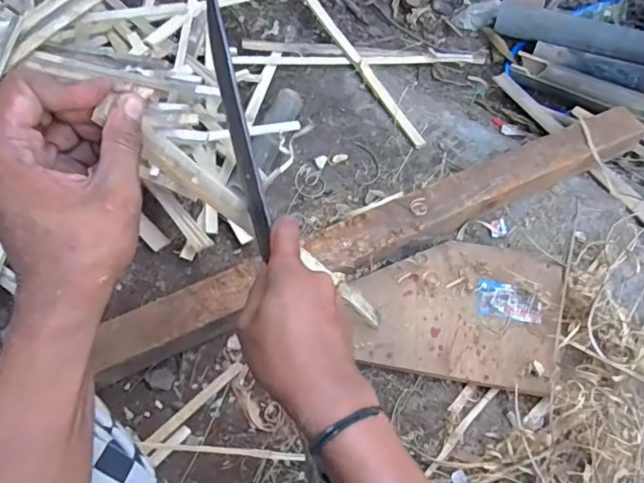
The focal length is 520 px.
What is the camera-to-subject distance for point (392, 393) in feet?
2.27

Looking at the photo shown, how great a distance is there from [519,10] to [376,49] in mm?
299

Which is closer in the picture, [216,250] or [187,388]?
[187,388]

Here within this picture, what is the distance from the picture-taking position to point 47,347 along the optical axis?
285mm

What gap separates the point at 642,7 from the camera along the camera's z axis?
110.5cm

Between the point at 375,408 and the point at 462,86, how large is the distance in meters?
0.85

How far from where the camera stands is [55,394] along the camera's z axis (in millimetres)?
288

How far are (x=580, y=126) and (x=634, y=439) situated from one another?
0.50 metres

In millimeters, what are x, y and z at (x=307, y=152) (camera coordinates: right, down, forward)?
(-25, -156, 920)

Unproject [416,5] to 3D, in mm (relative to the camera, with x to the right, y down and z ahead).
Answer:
(213, -529, 1154)

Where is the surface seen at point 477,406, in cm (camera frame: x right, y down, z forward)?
(20.4, 21.6, 66.8)

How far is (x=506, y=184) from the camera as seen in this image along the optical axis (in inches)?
30.98

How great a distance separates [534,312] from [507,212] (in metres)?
0.19

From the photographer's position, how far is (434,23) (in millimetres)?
1130

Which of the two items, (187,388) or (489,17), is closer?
(187,388)

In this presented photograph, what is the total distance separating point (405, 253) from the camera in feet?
2.59

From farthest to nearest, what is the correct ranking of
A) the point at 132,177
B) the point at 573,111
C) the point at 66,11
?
the point at 573,111
the point at 66,11
the point at 132,177

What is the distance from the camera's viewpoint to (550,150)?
822 mm

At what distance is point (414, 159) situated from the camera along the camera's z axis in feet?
2.94

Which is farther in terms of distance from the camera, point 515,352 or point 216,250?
point 216,250

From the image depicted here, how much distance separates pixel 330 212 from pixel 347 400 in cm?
54.4

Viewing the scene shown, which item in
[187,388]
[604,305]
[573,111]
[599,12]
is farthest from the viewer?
[599,12]

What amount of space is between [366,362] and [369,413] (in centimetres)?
39.1
